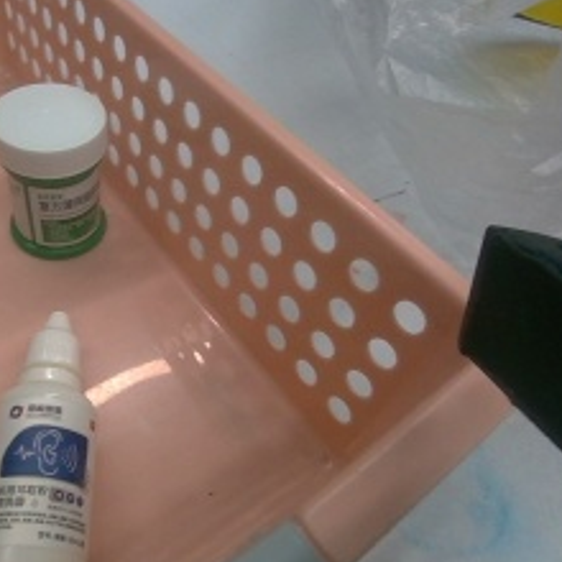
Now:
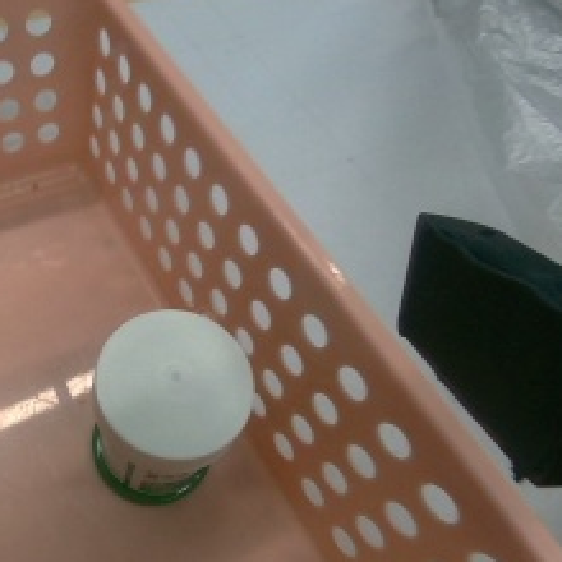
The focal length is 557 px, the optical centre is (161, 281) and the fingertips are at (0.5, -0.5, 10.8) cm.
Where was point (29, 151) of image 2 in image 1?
out of view
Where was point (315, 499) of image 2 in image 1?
[174, 225]
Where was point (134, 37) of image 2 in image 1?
out of view
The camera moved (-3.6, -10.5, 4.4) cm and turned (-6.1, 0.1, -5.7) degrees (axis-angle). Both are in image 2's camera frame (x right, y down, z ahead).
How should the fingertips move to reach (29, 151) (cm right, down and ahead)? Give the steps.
In image 1: out of view, so can't triangulate
Depth ~ 22.4 cm
Right of the camera = (x - centre x) * depth / focal length = (29 - 161) * 22.4 / 557 = -5.3 cm
Down from the camera = (y - centre y) * depth / focal length = (151 - 281) * 22.4 / 557 = -5.2 cm
From the fingertips = (right, down, depth) - fingertips = (-5.3, -5.2, 22.4) - (0.5, -0.5, 10.8) = (-5.8, -4.7, 11.6) cm
Would closing now pinch that exact spot? no
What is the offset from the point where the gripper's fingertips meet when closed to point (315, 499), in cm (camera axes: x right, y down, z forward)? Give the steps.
In image 1: (174, 225)
Lens distortion: small
Corrected for the turn = (174, 225) rotated by (6.1, -0.1, 5.7) degrees = (182, 166)
Shift in y = 166 - 499 = -333 px
Pixels from centre = 166 - 281 = -115 px
Depth = (focal length * move down - pixels from centre * move ahead) / shift = (557 * (-10.5) - (-115) * 4.4) / (-333) = (-5848.5 - (-506)) / (-333) = -5342.5 / (-333) = 16.0 cm
Right of the camera = (x - centre x) * depth / focal length = (315 - 161) * 16.0 / 557 = 4.4 cm
Down from the camera = (y - centre y) * depth / focal length = (499 - 281) * 16.0 / 557 = 6.3 cm
From the fingertips = (right, down, depth) - fingertips = (4.4, 6.3, 16.0) - (0.5, -0.5, 10.8) = (3.9, 6.8, 5.2) cm
Would closing now pinch that exact spot? no
